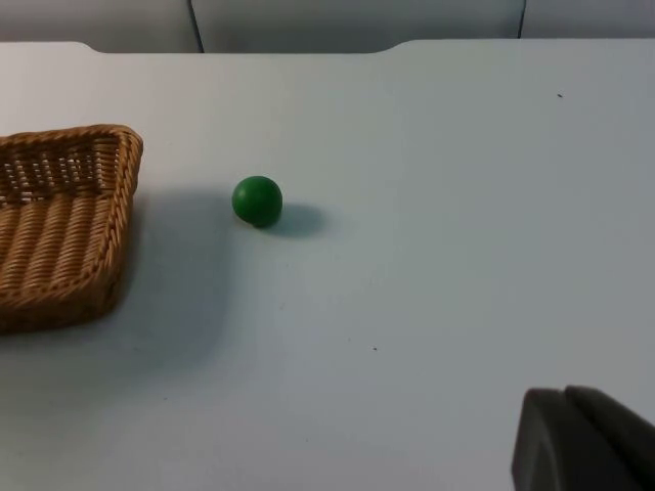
### Measure the straight-line distance from point <23, 138> to the ball seen at <257, 201>. Round it.
0.21 m.

### Is distance camera to point <80, 388> smaller than 0.63 m?
Yes.

